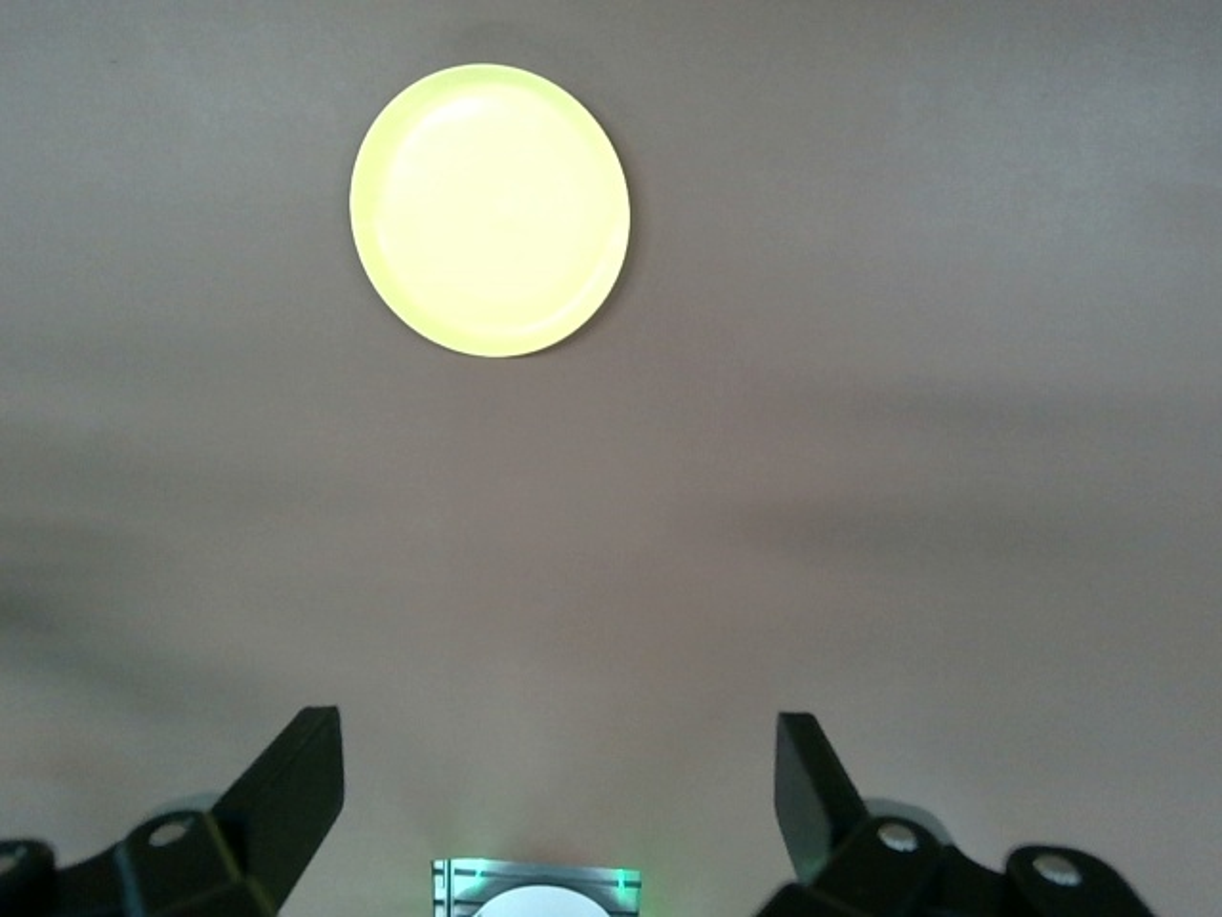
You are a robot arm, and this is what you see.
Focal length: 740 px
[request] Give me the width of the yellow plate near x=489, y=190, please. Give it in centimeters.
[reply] Approximately 18.5 cm
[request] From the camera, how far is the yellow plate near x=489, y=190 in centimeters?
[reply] Approximately 49.6 cm
